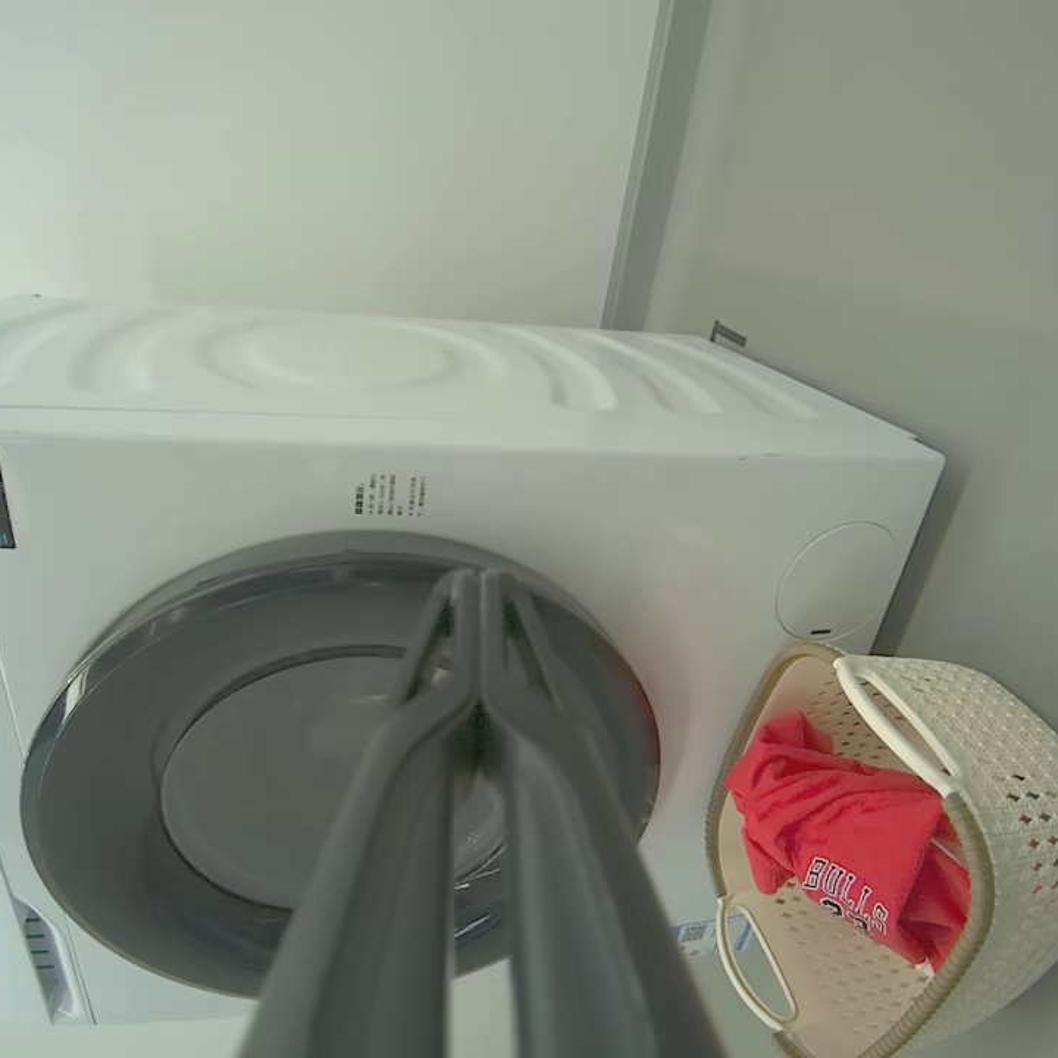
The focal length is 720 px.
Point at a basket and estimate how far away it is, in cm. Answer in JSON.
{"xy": [914, 714], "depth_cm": 42.5}
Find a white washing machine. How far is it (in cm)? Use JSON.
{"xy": [131, 512], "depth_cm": 43.9}
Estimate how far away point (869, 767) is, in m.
0.492
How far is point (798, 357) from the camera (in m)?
0.730
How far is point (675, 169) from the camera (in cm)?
99.5
